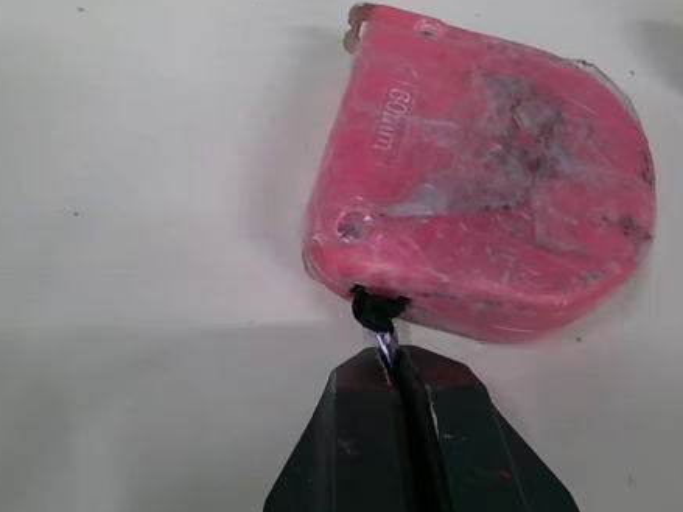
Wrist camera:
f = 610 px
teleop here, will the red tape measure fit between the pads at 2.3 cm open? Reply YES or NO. NO
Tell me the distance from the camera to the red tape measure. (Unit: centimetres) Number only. 9.2
